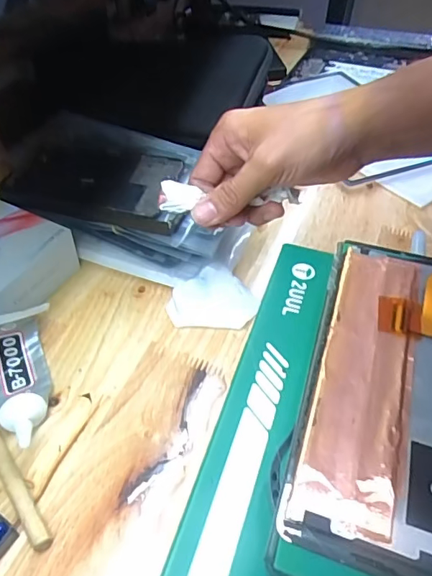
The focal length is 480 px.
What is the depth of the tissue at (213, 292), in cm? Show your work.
Edges: (167, 302), (259, 302)
Real size ~ 7.5 cm
Size in pixels = 259 - 167 = 92 px
Depth = focal length * real size / size in pixels = 480 * 7.5 / 92 = 39.1 cm
